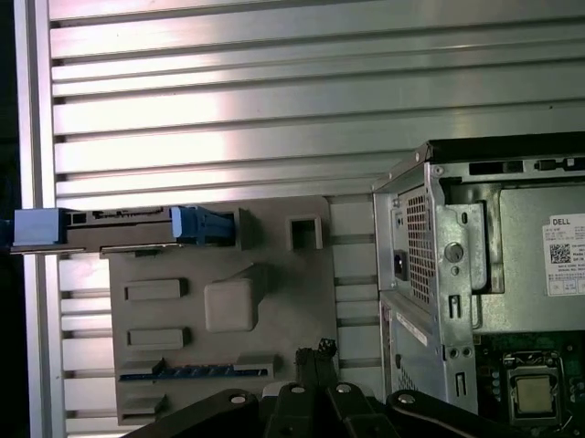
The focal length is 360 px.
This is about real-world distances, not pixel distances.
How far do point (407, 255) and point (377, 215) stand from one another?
2.49 inches

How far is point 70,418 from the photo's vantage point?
1.177 ft

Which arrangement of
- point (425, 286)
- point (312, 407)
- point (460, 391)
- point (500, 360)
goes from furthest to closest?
point (500, 360) → point (425, 286) → point (460, 391) → point (312, 407)

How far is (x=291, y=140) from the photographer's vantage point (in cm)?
35.5

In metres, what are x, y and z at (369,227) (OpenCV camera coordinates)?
(0.075, 0.004, 0.349)

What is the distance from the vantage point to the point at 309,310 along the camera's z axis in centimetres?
34.5

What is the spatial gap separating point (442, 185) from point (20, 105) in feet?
1.353

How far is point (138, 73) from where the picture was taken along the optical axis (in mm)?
364

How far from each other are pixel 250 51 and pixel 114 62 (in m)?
0.140

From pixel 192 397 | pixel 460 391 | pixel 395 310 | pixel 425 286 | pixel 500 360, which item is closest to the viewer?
pixel 460 391

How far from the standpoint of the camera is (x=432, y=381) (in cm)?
19.4

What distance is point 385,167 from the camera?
0.349 m

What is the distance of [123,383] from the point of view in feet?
1.146

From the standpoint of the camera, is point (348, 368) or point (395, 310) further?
point (348, 368)

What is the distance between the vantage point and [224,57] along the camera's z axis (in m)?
0.360

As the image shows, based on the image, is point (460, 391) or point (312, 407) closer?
point (312, 407)

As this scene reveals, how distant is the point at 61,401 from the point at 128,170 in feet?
0.792

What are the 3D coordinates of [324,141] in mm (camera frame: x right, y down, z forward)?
(33, -80, 353)

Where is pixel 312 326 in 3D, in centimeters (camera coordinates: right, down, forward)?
(2.0, 9.7, 34.5)

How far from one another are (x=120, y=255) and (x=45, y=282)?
0.291 feet

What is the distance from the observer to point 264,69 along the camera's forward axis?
35.7 cm

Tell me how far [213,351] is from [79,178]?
8.73 inches

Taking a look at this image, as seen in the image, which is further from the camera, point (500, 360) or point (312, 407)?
point (500, 360)
